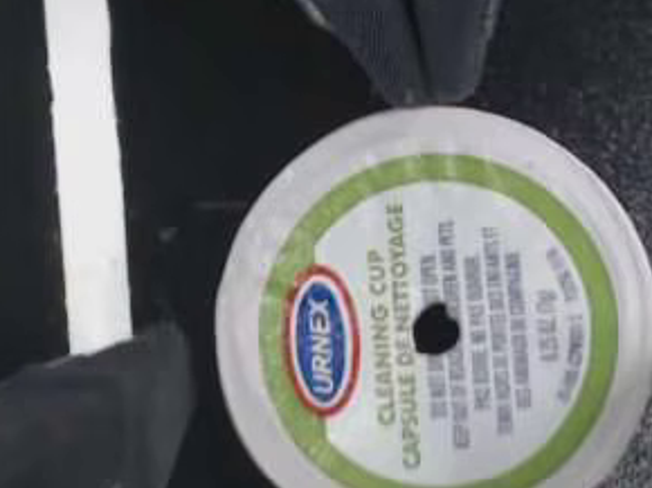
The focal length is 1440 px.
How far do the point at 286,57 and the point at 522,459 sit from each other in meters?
0.076

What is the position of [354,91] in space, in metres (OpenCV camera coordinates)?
(0.004, -0.022, 0.208)

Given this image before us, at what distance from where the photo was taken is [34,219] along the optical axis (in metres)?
0.210

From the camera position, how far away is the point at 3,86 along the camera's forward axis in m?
0.213

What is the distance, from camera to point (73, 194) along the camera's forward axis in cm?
21.0

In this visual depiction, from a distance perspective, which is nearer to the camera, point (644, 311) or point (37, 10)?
point (644, 311)

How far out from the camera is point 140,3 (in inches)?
8.37

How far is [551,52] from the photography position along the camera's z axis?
0.207 meters

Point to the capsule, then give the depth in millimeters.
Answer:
(435, 327), 165 millimeters

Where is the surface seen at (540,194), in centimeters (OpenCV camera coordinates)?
(2.5, -0.6, 16.5)

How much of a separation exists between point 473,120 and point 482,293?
0.80 inches

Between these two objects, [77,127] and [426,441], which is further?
[77,127]

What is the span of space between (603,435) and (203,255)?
70 mm

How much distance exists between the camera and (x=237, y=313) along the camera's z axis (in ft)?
0.547

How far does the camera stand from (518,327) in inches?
6.48

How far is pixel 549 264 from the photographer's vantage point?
16.5cm
